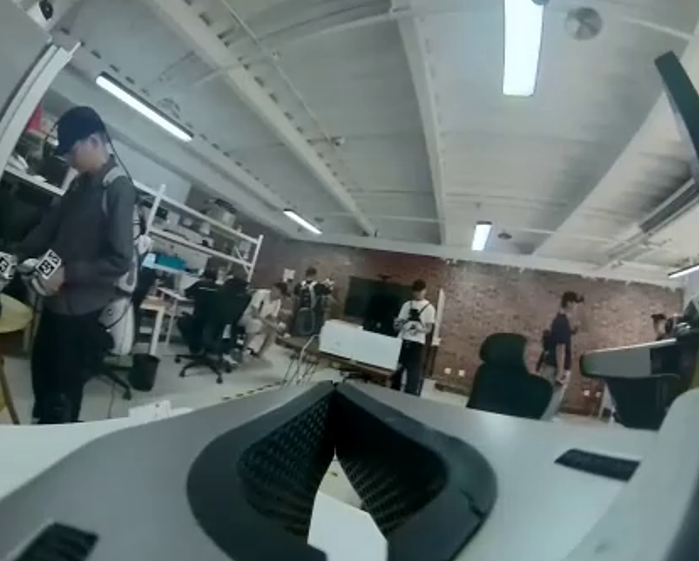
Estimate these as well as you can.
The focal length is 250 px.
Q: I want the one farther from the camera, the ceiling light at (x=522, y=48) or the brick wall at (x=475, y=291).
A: The brick wall.
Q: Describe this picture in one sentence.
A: Several people, some wearing backpacks, are in a workshop-like room with office chairs, shelves and a brick wall, seen past a gripper in the foreground.
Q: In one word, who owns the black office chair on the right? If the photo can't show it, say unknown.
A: Unknown
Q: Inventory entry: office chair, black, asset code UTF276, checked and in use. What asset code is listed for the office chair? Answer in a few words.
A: Asset code UTF276
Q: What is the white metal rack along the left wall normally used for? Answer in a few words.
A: Storing things
